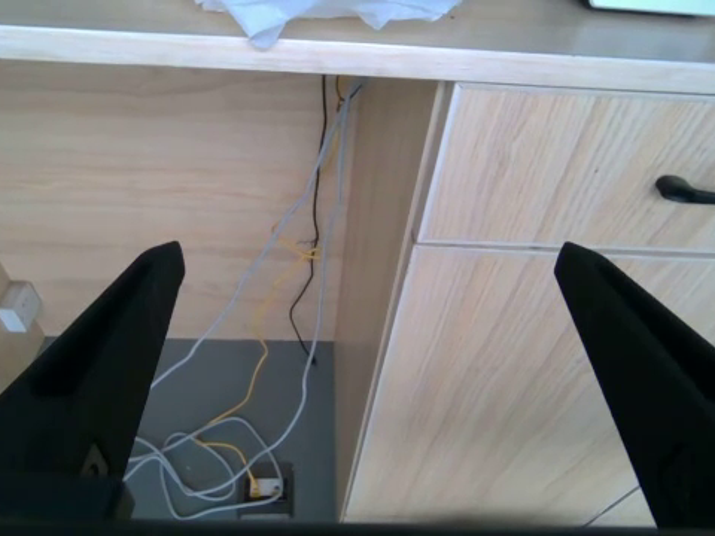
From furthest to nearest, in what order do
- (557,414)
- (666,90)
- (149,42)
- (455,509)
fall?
1. (455,509)
2. (557,414)
3. (666,90)
4. (149,42)

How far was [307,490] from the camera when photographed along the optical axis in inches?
41.99

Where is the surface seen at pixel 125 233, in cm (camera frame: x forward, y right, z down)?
(102.4, -48.5, -7.2)

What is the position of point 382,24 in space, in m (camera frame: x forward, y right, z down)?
(0.269, 0.013, -0.130)

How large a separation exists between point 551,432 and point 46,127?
0.930 metres

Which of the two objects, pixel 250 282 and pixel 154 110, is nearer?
pixel 154 110

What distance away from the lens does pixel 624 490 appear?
0.760 metres

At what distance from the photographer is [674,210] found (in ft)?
1.180

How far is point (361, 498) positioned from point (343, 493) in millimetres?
52

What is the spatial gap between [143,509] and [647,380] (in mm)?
1165

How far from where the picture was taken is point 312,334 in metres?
1.266

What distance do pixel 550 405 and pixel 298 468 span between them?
69.9 centimetres

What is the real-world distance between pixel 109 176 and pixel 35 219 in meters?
0.213

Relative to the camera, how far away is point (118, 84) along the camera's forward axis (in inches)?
31.69

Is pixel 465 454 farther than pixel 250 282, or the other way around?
pixel 250 282

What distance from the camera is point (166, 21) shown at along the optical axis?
0.911ft

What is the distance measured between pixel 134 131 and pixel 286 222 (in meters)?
0.327

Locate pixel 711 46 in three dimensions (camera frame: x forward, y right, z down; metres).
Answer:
(0.299, 0.206, -0.129)

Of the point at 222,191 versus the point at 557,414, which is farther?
the point at 222,191

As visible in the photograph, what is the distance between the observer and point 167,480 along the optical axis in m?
1.054

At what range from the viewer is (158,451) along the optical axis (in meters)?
1.084

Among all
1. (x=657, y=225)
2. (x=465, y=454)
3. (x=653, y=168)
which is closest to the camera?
(x=653, y=168)

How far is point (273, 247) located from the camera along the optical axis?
1.067 metres
